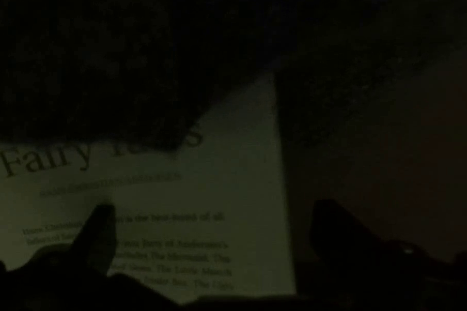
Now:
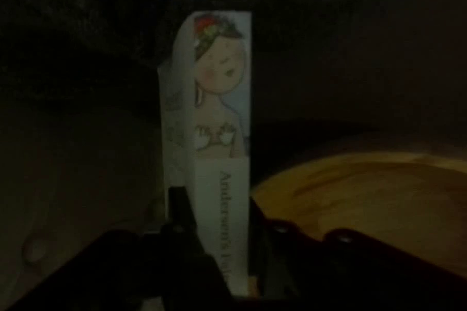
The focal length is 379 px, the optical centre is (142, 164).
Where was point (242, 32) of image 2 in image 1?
moved
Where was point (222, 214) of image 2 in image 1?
moved
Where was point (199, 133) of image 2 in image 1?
moved
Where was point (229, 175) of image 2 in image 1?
moved
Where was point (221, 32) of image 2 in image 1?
moved
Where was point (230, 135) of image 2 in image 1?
moved
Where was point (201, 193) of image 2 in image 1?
moved
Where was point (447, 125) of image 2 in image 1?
out of view
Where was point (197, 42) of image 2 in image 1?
moved
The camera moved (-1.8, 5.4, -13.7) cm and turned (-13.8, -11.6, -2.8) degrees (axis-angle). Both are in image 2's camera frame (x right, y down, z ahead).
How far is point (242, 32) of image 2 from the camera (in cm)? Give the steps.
In image 1: it moved, so can't triangulate
Estimated depth ≈ 13.6 cm
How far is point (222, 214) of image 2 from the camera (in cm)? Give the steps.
In image 1: it moved, so can't triangulate
Estimated depth ≈ 14.6 cm
